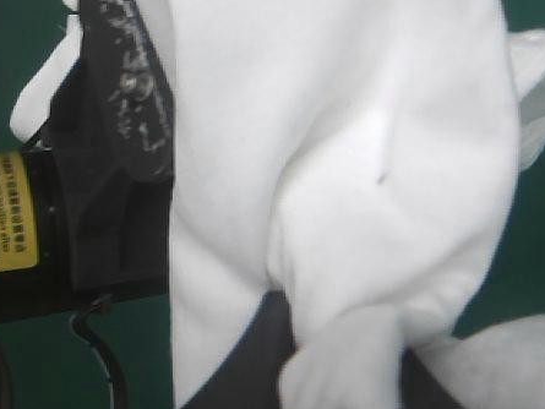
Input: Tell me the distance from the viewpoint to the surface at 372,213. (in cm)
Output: 10.7 centimetres
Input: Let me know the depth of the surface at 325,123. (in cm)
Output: 11.3 centimetres
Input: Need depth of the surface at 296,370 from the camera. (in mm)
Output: 87 millimetres
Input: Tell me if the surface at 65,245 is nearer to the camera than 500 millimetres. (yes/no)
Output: yes
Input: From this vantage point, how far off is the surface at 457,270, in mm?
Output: 107 millimetres
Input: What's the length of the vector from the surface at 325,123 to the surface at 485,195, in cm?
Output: 3.2 centimetres
